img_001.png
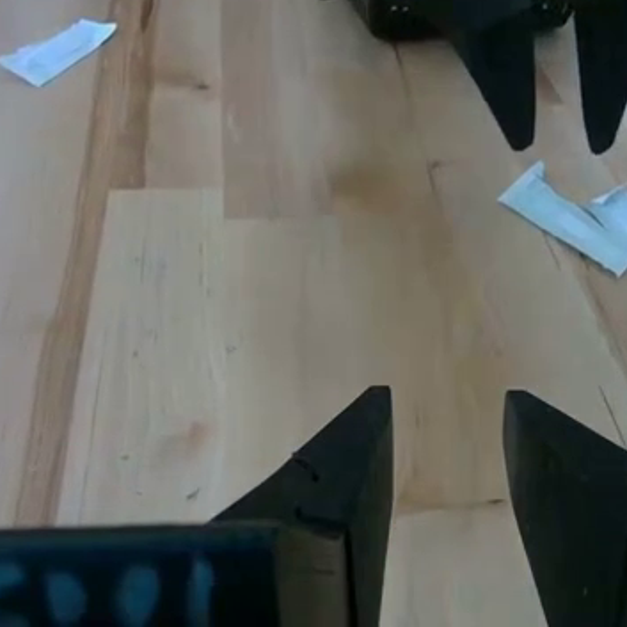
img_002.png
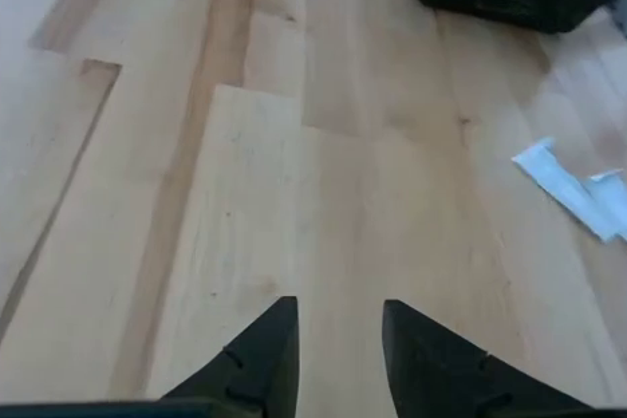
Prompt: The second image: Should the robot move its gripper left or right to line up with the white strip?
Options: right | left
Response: right

